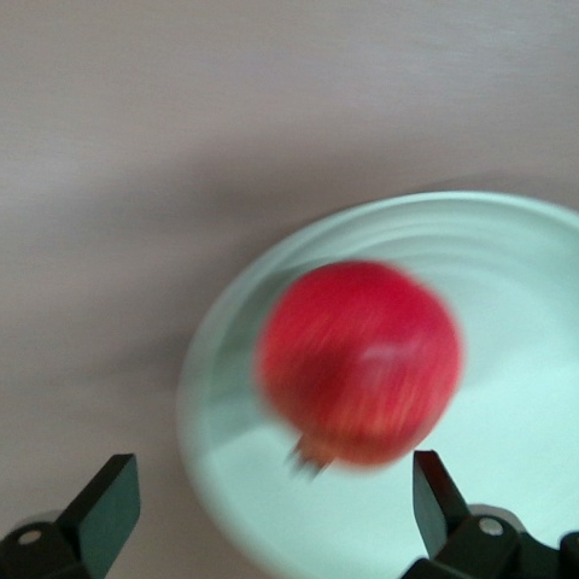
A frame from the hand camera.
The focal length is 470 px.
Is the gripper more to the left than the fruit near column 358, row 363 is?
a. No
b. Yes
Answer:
b.
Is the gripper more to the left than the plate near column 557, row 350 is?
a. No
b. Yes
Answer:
b.
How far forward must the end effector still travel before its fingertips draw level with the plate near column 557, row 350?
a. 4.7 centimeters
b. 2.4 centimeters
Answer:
a.
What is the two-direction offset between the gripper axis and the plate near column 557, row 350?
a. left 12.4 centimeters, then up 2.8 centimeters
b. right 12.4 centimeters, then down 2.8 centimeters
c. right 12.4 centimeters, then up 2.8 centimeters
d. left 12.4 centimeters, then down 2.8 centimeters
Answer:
c.
